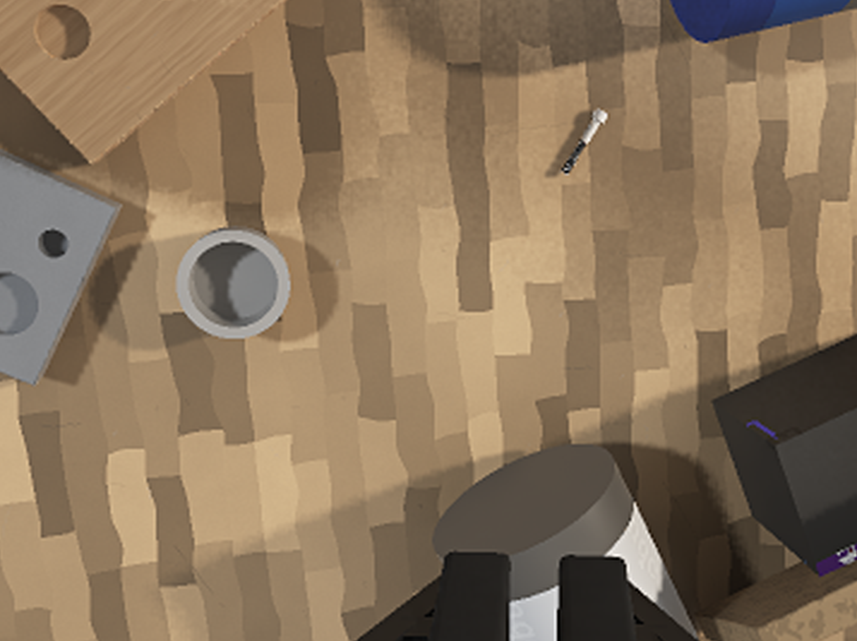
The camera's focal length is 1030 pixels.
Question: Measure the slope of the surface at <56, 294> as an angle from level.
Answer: 1 degree

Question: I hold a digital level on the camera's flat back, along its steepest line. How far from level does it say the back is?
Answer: 14 degrees

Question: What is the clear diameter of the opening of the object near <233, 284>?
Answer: 3 cm

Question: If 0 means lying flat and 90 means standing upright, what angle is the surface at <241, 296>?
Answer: 0 degrees

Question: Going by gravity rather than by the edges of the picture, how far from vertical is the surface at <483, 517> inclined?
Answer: 0 degrees

